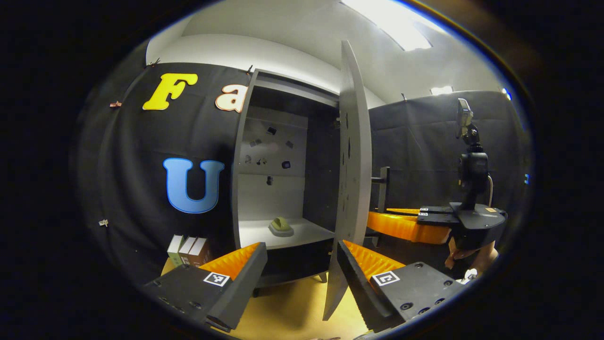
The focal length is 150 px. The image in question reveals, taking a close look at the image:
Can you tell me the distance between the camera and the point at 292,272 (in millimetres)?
480

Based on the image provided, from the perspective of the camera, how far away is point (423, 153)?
0.800 m

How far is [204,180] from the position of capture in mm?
672

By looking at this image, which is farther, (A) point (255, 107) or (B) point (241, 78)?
(B) point (241, 78)

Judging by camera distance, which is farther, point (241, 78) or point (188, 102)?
point (241, 78)

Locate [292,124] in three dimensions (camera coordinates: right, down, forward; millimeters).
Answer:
(-43, -295, 766)

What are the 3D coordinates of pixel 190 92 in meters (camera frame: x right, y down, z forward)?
(-0.646, -0.542, 0.581)

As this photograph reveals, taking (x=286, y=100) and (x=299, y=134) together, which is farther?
(x=299, y=134)

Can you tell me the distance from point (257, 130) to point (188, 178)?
1.512ft

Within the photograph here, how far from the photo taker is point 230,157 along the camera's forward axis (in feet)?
2.464

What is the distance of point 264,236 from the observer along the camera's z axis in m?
0.483

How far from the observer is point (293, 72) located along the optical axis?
1.203m

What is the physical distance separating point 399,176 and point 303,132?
80.7 cm

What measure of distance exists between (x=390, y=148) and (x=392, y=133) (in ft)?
0.480

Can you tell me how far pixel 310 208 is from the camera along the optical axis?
0.726 metres

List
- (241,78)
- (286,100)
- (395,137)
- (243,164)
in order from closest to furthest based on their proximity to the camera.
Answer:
(286,100), (243,164), (241,78), (395,137)

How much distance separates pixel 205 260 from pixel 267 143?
0.649 meters

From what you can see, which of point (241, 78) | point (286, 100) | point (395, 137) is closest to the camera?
point (286, 100)

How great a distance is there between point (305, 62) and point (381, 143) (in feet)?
4.434

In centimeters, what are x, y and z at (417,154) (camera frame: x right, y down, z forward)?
(84.9, -16.0, 84.8)

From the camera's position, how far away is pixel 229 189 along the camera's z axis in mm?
744

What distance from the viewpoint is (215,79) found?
26.20 inches

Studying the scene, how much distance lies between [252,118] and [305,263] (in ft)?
2.635
